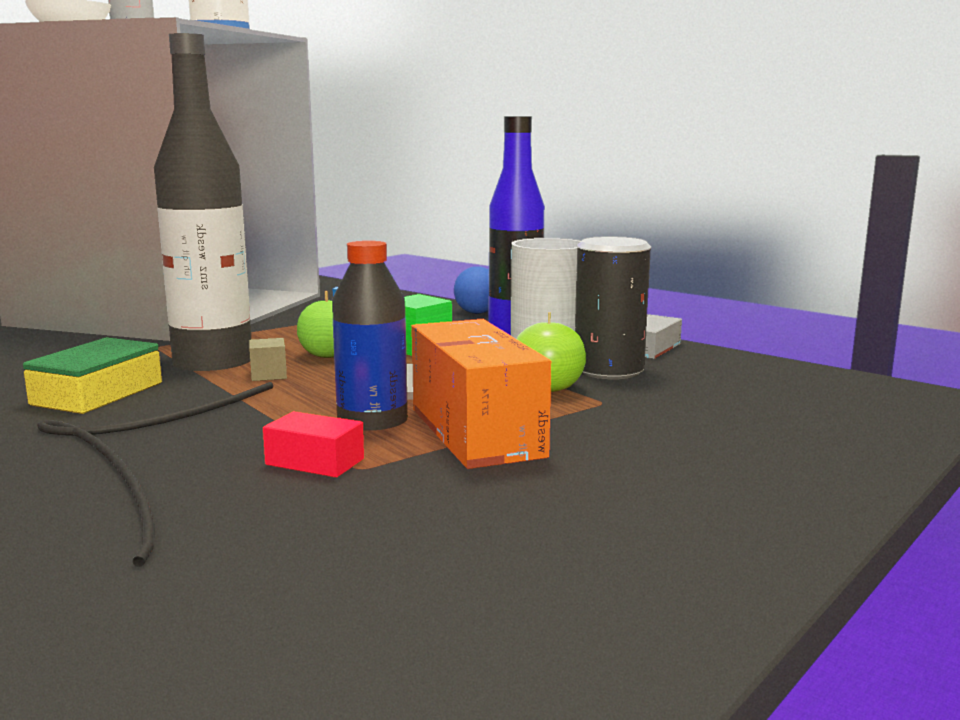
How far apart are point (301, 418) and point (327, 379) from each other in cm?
19.0

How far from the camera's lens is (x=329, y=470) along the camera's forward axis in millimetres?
596

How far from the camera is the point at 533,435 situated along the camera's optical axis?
0.621 metres

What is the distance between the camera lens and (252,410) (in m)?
0.730

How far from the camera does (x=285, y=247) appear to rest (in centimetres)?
116.9

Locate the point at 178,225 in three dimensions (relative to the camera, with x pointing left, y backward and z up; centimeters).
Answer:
(27.1, -80.4, 12.1)

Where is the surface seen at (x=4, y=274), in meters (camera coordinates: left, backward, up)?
(0.529, -0.994, 0.095)

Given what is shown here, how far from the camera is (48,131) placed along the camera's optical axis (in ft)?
3.045

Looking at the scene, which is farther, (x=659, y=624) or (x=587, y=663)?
(x=659, y=624)

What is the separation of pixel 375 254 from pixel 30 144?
0.505 metres

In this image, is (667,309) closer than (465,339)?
No

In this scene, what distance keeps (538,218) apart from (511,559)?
1.727ft

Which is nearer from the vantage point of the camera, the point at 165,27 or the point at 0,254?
the point at 165,27

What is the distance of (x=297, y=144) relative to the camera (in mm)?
1127

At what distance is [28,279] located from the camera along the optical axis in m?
0.986

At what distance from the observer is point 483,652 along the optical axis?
0.404 meters

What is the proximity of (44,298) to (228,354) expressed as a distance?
11.35 inches

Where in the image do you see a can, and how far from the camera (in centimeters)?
[612, 305], 79.3 centimeters
